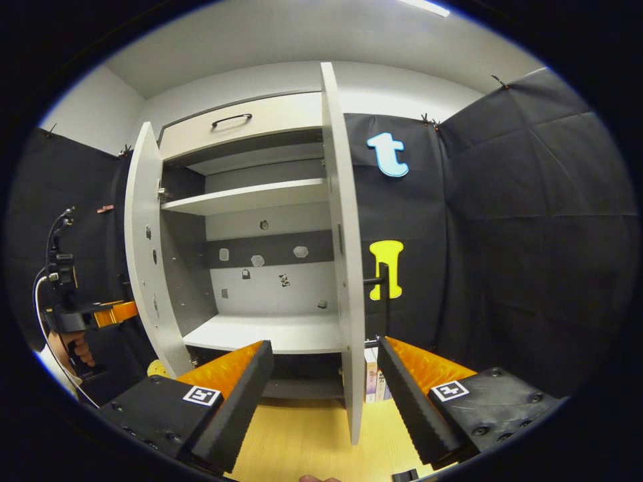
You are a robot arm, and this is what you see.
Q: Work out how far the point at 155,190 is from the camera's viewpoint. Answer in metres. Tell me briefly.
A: It's roughly 0.218 metres from the lens.
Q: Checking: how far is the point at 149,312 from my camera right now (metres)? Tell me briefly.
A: Close to 0.176 metres.
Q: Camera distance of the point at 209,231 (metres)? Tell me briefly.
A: Somewhere near 0.374 metres.
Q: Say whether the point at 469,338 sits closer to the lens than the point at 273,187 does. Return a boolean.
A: False
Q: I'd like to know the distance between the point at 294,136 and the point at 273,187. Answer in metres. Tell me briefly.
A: Around 0.084 metres.
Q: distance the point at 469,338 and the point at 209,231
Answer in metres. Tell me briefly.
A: That's roughly 0.634 metres.
